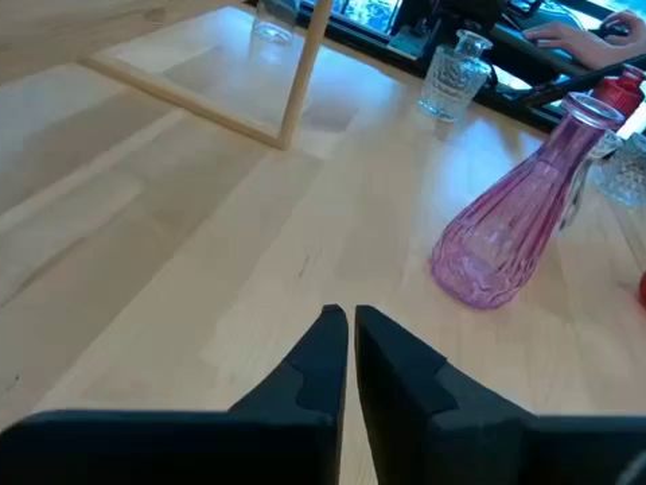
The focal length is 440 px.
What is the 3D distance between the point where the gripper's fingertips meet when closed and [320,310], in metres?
0.158

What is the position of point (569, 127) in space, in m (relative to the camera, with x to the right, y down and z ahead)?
(0.147, -0.069, 0.265)

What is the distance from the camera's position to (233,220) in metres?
0.302

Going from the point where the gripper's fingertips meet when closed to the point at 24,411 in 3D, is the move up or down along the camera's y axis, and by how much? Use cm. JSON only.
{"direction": "down", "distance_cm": 4.9}

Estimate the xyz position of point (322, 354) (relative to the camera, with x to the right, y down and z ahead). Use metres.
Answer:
(0.000, 0.020, 0.076)

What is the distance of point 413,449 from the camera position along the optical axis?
64mm

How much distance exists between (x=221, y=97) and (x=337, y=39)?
348mm

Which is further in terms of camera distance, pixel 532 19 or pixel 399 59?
pixel 532 19

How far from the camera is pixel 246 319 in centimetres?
24.3

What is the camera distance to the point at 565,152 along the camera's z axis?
268mm

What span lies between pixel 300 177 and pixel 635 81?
0.433 metres

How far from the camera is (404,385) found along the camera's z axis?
0.067m

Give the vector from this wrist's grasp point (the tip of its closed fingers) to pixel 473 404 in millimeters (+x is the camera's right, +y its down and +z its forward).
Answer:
(15, 2, -49)

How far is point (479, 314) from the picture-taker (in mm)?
316

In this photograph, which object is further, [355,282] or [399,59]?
[399,59]

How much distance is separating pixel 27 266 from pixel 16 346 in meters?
0.050

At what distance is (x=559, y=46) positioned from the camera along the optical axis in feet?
2.583

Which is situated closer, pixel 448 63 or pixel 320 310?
pixel 320 310

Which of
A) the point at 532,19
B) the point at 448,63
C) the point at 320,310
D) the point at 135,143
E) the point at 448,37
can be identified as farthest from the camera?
the point at 532,19

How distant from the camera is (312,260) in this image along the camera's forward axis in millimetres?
299

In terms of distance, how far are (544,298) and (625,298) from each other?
10.2cm

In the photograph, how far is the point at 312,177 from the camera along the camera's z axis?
37.7 centimetres

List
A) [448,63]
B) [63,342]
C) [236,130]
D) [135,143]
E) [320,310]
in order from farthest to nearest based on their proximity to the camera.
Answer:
[448,63] → [236,130] → [135,143] → [320,310] → [63,342]

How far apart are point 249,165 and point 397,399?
31.1 cm

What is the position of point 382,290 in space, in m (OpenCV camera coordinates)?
(0.041, 0.033, 0.300)

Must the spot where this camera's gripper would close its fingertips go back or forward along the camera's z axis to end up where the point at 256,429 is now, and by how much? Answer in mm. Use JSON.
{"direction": "back", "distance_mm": 75}

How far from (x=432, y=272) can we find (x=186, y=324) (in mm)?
190
